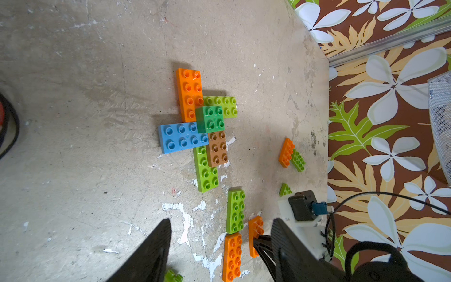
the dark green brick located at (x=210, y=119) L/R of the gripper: left
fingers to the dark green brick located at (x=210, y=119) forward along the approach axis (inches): 5.1
